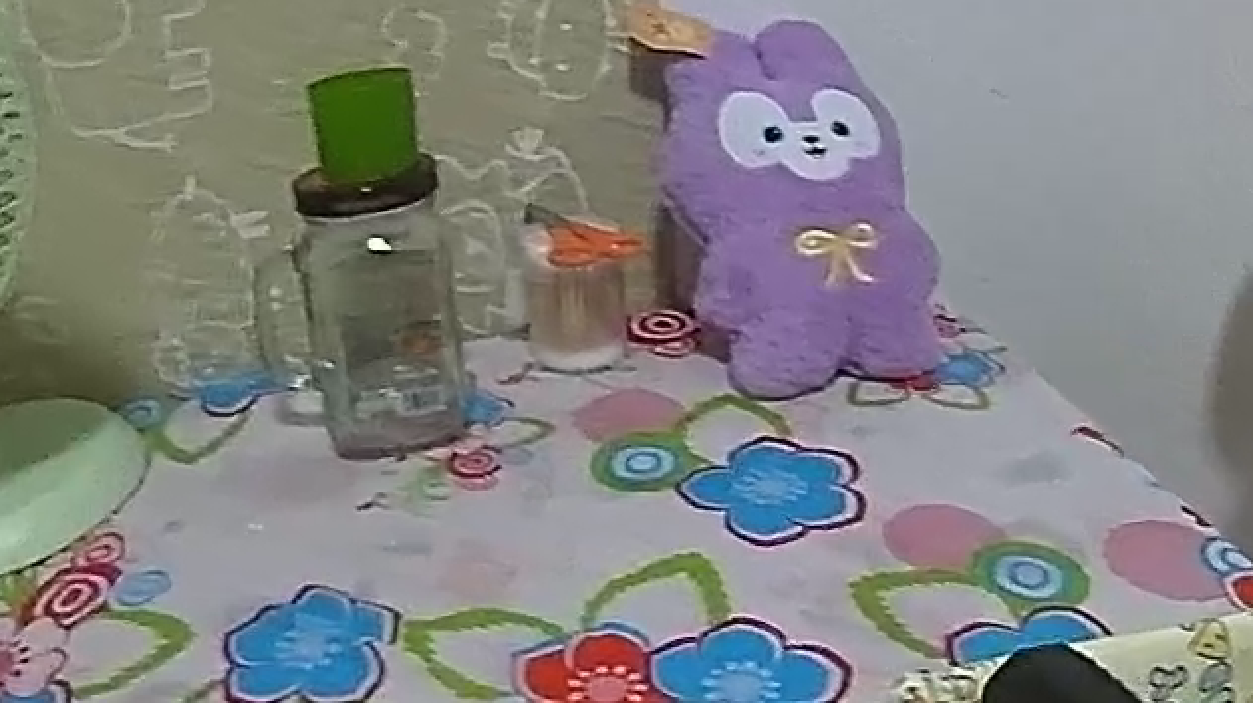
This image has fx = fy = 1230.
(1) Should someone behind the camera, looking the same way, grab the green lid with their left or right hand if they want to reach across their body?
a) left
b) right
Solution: b
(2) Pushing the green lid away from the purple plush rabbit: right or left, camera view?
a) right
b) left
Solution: b
